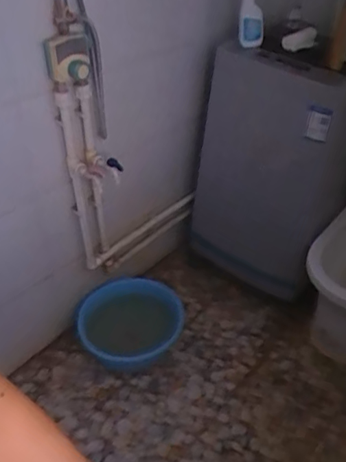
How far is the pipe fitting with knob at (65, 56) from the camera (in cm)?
121.8
